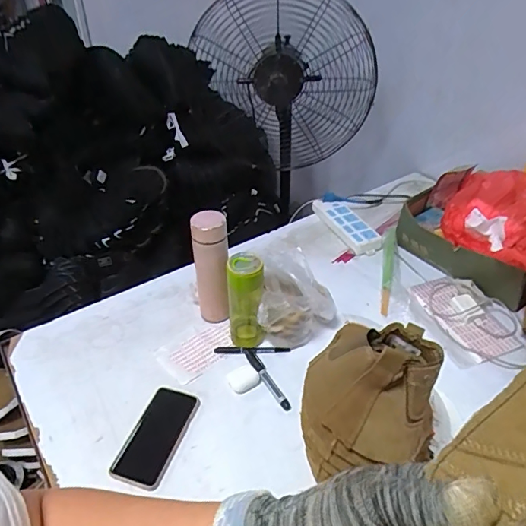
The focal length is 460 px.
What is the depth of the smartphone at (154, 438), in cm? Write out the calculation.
Edges: (179, 391), (131, 484)
Real span across the view ≈ 16.4 cm
Span in the image = √((179 − 131)² + (484 − 391)²) = 105 px
Distance = focal length × real span / span in the image = 460 × 16.4 / 105 = 71.8 cm
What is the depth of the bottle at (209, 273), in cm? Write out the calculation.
Edges: (207, 210), (215, 323)
Real span across the view ≈ 21.7 cm
Span in the image = √((215 − 207)² + (323 − 210)²) = 113 px
Distance = focal length × real span / span in the image = 460 × 21.7 / 113 = 88.3 cm
